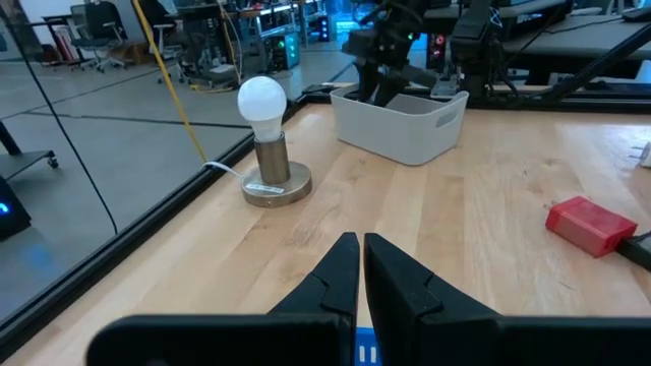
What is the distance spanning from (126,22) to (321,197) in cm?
597.8

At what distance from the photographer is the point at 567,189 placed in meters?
0.42

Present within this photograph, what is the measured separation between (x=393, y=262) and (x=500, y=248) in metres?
0.31

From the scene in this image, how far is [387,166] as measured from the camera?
507mm

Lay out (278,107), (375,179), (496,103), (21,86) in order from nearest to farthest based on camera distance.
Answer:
(278,107)
(375,179)
(496,103)
(21,86)

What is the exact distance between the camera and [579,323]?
0.04m

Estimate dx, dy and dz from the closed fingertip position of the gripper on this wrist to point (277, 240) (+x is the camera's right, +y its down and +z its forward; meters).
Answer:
(-0.069, 0.043, 0.269)

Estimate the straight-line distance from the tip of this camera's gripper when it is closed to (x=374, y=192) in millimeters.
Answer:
340

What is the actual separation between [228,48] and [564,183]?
13.873ft

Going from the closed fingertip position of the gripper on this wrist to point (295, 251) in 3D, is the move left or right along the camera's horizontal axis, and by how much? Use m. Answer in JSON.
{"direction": "left", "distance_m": 0.046}

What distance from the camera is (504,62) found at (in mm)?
665

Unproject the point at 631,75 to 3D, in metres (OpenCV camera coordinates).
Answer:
(0.686, -0.251, 0.739)

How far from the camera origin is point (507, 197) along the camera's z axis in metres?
0.41

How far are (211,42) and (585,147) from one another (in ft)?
13.80

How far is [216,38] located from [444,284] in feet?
14.65

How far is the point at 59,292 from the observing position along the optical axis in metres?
0.32

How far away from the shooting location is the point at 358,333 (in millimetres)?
210

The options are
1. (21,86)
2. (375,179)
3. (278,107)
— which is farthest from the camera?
(21,86)

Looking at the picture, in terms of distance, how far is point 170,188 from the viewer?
6.897 ft

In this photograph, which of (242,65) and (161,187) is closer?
(161,187)

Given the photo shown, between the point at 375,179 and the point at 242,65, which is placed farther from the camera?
the point at 242,65

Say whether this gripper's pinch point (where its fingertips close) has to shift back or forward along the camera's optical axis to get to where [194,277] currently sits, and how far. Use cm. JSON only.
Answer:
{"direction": "forward", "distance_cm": 23.0}

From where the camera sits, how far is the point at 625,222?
12.48 inches

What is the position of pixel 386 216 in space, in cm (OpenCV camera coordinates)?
(7.0, 3.6, 40.0)

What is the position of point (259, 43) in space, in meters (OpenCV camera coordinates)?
(-0.862, -1.806, 4.135)

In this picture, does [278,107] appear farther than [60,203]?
No

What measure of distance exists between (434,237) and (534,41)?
0.82 m
